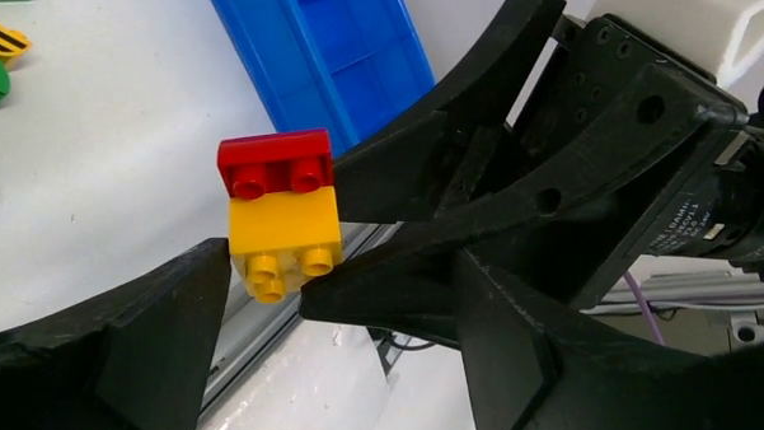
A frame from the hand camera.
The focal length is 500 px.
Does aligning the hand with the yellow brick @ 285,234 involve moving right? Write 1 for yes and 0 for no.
0

